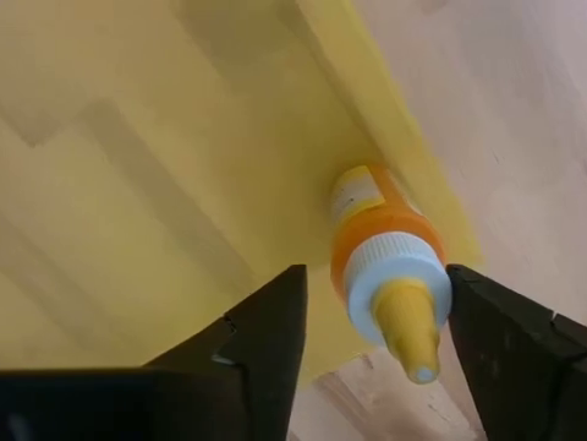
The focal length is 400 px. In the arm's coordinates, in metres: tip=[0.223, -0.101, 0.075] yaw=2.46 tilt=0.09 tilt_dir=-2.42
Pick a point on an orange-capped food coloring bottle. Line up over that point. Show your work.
Orange-capped food coloring bottle: at (390, 279)
Where the gripper would land: (385, 285)
Error right in the picture ≈ 0.001 m
Error up in the picture ≈ 0.006 m
Picture right, in the arm's axes = (cos(yaw), sin(yaw)) = (cos(2.46), sin(2.46)) = (-0.777, 0.630)
Picture up, in the arm's axes = (-sin(yaw), cos(yaw)) = (-0.630, -0.777)
Move = error right × picture right + error up × picture up = 0.001 × (-0.777, 0.630) + 0.006 × (-0.630, -0.777) = (-0.005, -0.004) m
Target = tip + move = (0.223, -0.101) + (-0.005, -0.004) = (0.218, -0.105) m
Distance to move = √((-0.005)² + (-0.004)²) = 0.006 m
Lined up already (within 0.02 m)? 0.006 < 0.02, so yes
